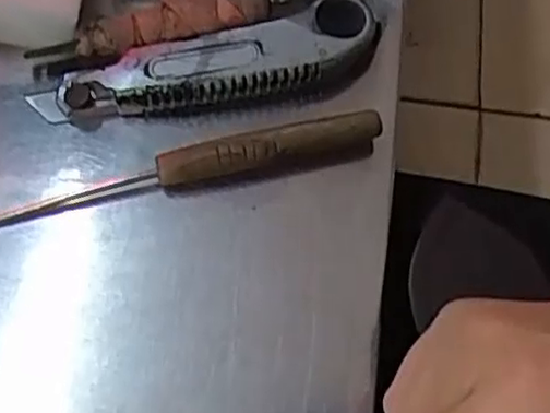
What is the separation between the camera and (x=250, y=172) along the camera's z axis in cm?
34.6

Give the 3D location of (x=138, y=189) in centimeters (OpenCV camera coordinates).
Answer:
(-6.1, -0.7, 34.2)

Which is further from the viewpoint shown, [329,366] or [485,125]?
[485,125]

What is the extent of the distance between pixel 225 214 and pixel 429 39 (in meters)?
1.25

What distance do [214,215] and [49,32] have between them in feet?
0.40

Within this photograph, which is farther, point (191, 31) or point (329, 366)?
point (191, 31)

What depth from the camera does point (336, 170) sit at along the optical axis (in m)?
0.36

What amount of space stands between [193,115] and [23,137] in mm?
81

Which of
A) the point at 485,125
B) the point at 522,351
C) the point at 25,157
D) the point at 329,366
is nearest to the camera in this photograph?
the point at 522,351

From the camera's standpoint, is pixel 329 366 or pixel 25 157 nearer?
pixel 329 366

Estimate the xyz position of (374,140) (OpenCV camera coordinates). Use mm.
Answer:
(46, -30, 357)

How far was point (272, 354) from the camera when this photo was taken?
0.32 m

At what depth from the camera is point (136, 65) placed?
353 mm

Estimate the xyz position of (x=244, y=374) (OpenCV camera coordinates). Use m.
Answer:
(-0.012, 0.067, 0.312)

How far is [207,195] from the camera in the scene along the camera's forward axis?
34.5 cm

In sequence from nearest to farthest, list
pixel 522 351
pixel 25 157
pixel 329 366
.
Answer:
pixel 522 351
pixel 329 366
pixel 25 157

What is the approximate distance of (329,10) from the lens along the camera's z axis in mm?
375

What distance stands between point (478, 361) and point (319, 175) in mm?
159

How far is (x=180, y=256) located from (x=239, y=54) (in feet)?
0.32

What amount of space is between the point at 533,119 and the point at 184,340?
3.752ft

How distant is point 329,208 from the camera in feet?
1.17

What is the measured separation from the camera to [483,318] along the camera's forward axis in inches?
9.02

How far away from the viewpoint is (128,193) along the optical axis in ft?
1.12
